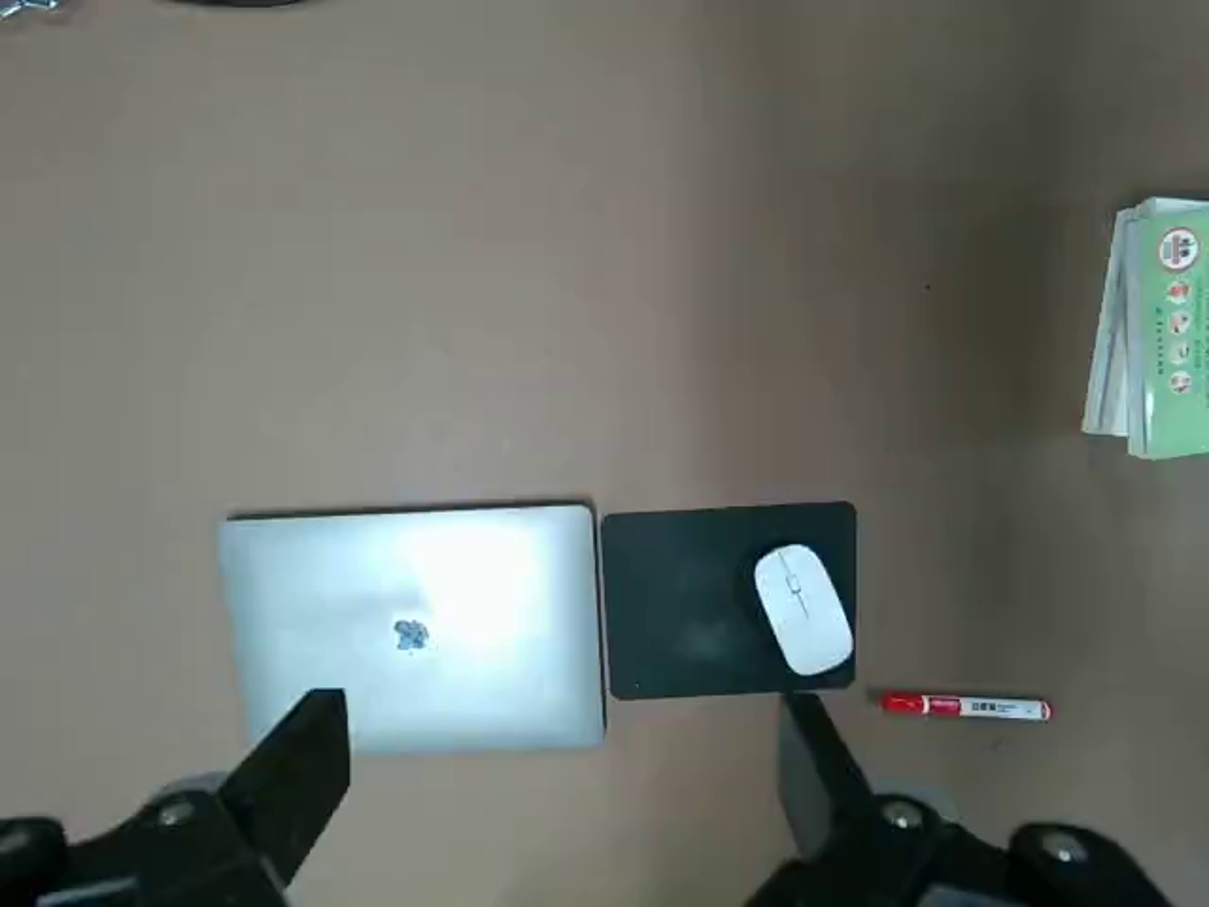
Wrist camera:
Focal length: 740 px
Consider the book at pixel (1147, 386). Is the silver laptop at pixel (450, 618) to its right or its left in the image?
Left
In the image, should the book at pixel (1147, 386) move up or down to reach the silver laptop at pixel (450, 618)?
Down
